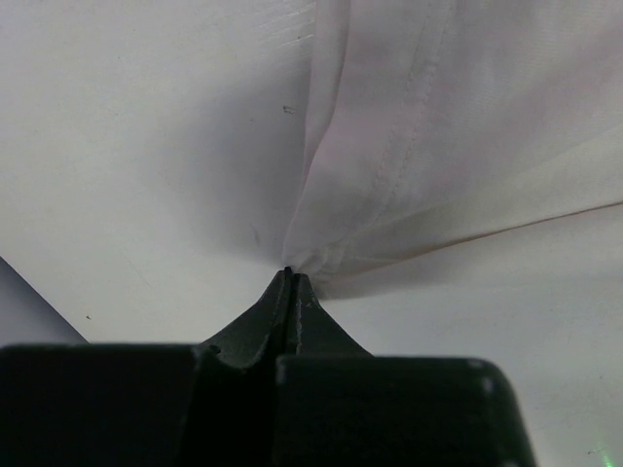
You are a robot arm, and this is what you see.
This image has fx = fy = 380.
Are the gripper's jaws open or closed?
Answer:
Closed, with the tips together
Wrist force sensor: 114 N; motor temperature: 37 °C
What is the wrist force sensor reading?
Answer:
114 N
I need to know which of point [177, 280] and point [612, 125] is farther from the camera.
Answer:
point [177, 280]
how much further is point [504, 308] than point [456, 162] from the cam
Say it as you would aloud.
Answer:
four centimetres
Depth of the pale cloth at [438, 146] from the viewer? Say it as you would aloud.
Answer:
twelve centimetres
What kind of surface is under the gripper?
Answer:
A plain, pale flat surface
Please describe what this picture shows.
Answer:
A dark gripper with its tips together is at the corner of a pale, folded piece of fabric lying on a light, flat surface.
Checking: how far is point [498, 310] from my camera right now? Say it as you would aloud.
Answer:
sixteen centimetres
